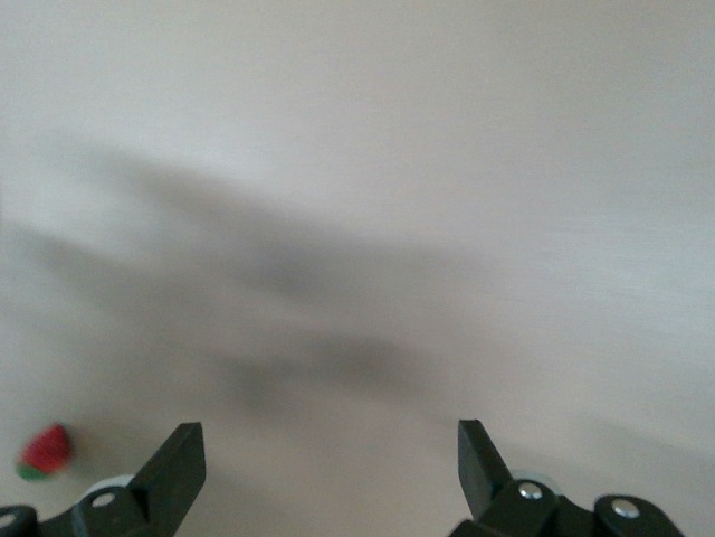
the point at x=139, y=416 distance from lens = 30.8 cm
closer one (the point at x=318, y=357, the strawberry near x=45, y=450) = the point at x=318, y=357
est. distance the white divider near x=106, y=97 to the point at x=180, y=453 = not in this picture
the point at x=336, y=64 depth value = 26.6 cm
